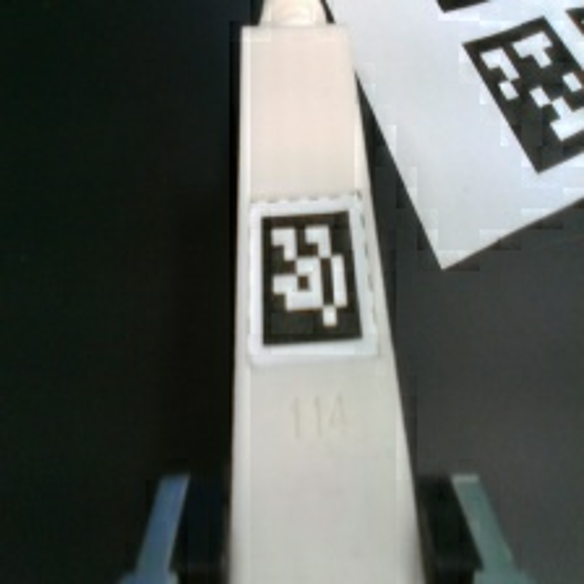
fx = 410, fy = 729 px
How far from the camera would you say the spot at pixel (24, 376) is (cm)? Roughly 10.6 cm from the viewpoint.
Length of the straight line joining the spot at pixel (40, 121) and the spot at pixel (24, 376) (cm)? Around 5.9 cm.
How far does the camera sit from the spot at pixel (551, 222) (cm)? I'd estimate 14.2 cm.
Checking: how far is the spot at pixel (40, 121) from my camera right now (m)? It's 0.141 m away.
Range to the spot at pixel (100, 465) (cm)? I'd say 9.9 cm.
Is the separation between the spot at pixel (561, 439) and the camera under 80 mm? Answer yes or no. No
